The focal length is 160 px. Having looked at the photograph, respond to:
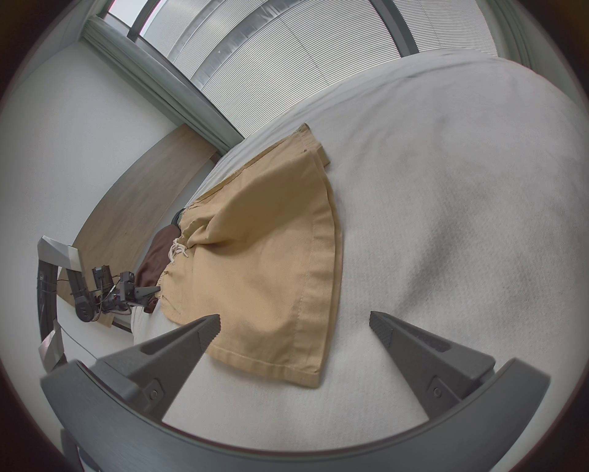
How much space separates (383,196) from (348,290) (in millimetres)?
81

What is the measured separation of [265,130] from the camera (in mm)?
752

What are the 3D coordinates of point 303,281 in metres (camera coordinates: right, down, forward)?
(0.007, 0.033, 0.113)

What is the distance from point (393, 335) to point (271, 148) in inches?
16.58

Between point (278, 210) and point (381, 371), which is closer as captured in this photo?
point (381, 371)

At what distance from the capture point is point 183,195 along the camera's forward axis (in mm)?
965

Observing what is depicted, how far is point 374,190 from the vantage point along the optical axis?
129 millimetres

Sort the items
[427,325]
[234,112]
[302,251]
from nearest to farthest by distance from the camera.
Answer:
[427,325], [302,251], [234,112]

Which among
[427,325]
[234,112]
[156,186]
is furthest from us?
[234,112]

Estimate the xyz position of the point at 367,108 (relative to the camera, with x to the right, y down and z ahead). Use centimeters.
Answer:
(13.9, -23.8, 23.1)

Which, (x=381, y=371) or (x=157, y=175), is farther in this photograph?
(x=157, y=175)

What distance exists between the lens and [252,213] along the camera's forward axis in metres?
0.177

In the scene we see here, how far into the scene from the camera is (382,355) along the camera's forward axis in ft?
0.218

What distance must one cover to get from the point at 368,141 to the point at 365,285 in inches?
6.93

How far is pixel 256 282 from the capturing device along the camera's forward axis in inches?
5.54

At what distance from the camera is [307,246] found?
0.129 meters

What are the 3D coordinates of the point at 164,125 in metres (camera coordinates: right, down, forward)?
(-1.079, -0.923, 0.922)

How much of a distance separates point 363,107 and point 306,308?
356mm

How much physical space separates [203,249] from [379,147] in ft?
0.924

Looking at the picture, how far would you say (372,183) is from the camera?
0.441 ft

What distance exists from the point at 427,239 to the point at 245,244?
0.601 feet

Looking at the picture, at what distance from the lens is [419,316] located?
0.216 feet

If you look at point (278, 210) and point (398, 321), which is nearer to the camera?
point (398, 321)
